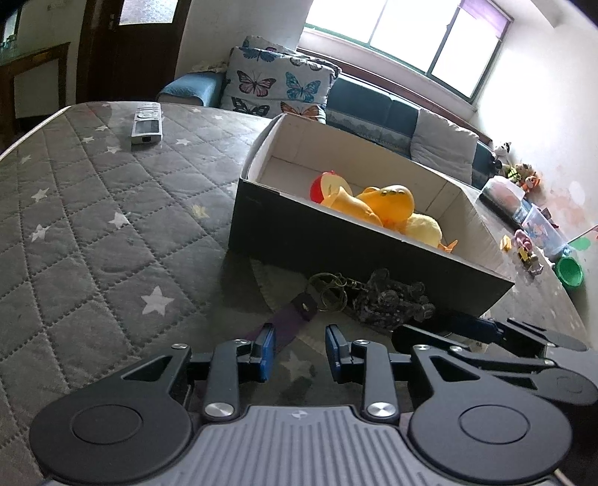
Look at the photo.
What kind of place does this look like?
It looks like a living room with a blue sofa under a window.
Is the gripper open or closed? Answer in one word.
Open
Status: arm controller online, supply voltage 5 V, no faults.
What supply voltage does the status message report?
5 V
If I'm looking through this camera, how far away is the dark cardboard box at pixel (336,239), in feet?
approx. 0.7 ft
How far into the scene is the purple strap at pixel (287,321), counting from the camera, in feet?
approx. 0.6 ft
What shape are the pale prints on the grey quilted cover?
The pale prints are shaped like stars.
distance from the purple strap at pixel (287,321) to the dark cardboard box at pixel (336,239), in feet?
approx. 0.2 ft
